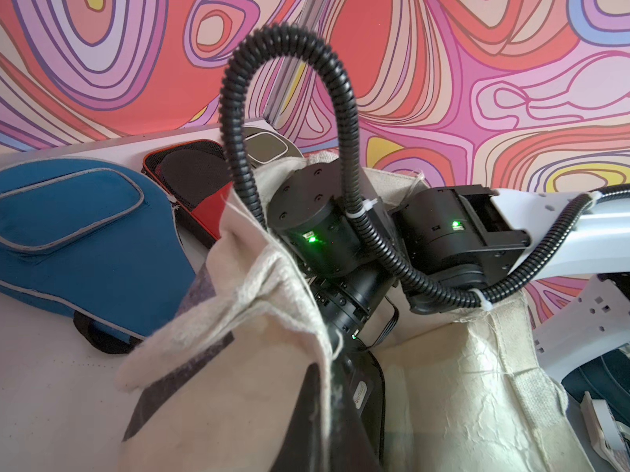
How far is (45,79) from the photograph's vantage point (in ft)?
1.20

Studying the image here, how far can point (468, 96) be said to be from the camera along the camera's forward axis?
567 millimetres

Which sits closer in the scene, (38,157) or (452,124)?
(38,157)

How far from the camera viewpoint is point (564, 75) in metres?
0.48

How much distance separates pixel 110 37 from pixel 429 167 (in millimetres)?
666

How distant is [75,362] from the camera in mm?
273

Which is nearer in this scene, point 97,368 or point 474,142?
point 97,368

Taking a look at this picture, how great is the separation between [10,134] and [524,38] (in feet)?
2.81

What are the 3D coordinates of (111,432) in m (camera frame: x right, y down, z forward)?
(-0.191, 0.173, 0.256)

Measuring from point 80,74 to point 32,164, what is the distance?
0.15 m

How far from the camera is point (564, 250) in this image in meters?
0.19

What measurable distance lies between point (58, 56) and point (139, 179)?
0.17 m

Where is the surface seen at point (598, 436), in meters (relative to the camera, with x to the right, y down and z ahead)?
(0.644, 0.426, 0.586)

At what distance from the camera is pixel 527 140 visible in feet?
1.79

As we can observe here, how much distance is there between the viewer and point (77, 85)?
1.310 ft

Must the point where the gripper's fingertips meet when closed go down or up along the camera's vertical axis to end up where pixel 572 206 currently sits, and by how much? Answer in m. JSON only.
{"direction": "up", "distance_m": 0.070}

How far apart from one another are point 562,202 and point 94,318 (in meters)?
0.45

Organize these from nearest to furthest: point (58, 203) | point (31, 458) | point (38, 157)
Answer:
point (31, 458) < point (58, 203) < point (38, 157)

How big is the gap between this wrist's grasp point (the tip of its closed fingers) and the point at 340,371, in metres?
0.01

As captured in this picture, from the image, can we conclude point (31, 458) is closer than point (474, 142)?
Yes

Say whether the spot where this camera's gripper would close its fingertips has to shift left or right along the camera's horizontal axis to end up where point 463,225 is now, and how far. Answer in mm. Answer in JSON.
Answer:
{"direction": "right", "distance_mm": 102}

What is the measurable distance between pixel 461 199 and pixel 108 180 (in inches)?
17.23

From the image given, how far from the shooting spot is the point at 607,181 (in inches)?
20.12

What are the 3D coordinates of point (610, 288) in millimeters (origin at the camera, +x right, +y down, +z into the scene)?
(333, 56, 288)

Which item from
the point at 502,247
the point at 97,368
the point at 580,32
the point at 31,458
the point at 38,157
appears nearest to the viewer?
the point at 502,247

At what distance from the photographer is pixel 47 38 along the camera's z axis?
0.34 metres

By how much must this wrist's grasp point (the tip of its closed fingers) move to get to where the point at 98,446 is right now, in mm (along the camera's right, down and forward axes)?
(-198, 128, 149)
